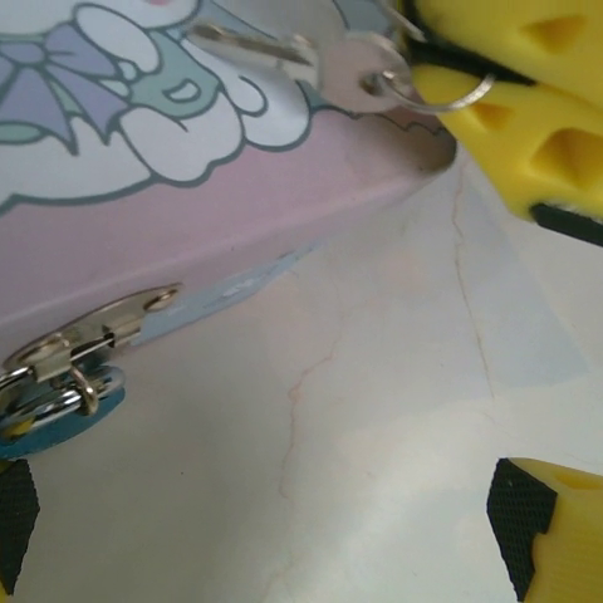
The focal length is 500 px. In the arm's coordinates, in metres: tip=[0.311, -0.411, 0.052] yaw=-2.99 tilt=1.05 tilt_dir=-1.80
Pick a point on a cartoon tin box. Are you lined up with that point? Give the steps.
Cartoon tin box: pixel (98, 189)
Going straight down, the gripper lands at: (180, 502)
Offset right in the picture ≈ -0.046 m
Offset up in the picture ≈ 0.022 m
Picture right, in the arm's axes = (cos(yaw), sin(yaw)) = (cos(-2.99), sin(-2.99)) = (-0.989, -0.151)
Picture up, in the arm's axes = (-sin(yaw), cos(yaw)) = (0.151, -0.989)
Move = offset right · picture right + offset up · picture up = -0.046 · (-0.989, -0.151) + 0.022 · (0.151, -0.989) = (0.049, -0.015) m
Target = tip + move = (0.311, -0.411) + (0.049, -0.015) = (0.360, -0.426) m
Length of the move = √(0.049² + (-0.015)²) = 0.051 m
Lined up (within 0.02 m)? 0.051 ≥ 0.02, so no
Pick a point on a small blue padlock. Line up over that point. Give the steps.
Small blue padlock: pixel (45, 412)
Going straight down, the gripper lands at: (180, 502)
Offset right in the picture ≈ -0.039 m
Offset up in the picture ≈ 0.010 m
Picture right, in the arm's axes = (cos(yaw), sin(yaw)) = (cos(-2.99), sin(-2.99)) = (-0.989, -0.151)
Picture up, in the arm's axes = (-sin(yaw), cos(yaw)) = (0.151, -0.989)
Move = offset right · picture right + offset up · picture up = -0.039 · (-0.989, -0.151) + 0.010 · (0.151, -0.989) = (0.040, -0.004) m
Target = tip + move = (0.311, -0.411) + (0.040, -0.004) = (0.351, -0.415) m
Length of the move = √(0.040² + (-0.004)²) = 0.040 m
Already lined up (within 0.02 m)? 0.040 ≥ 0.02, so no
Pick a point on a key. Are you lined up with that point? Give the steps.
Key: pixel (255, 48)
Going straight down, the gripper lands at: (180, 502)
Offset right in the picture ≈ -0.028 m (measured parallel to the ground, though from here the point appears right of the landing spot)
Offset up in the picture ≈ 0.054 m
Picture right, in the arm's axes = (cos(yaw), sin(yaw)) = (cos(-2.99), sin(-2.99)) = (-0.989, -0.151)
Picture up, in the arm's axes = (-sin(yaw), cos(yaw)) = (0.151, -0.989)
Move = offset right · picture right + offset up · picture up = -0.028 · (-0.989, -0.151) + 0.054 · (0.151, -0.989) = (0.036, -0.049) m
Target = tip + move = (0.311, -0.411) + (0.036, -0.049) = (0.347, -0.460) m
Length of the move = √(0.036² + (-0.049)²) = 0.061 m
Lined up (within 0.02 m)? 0.061 ≥ 0.02, so no
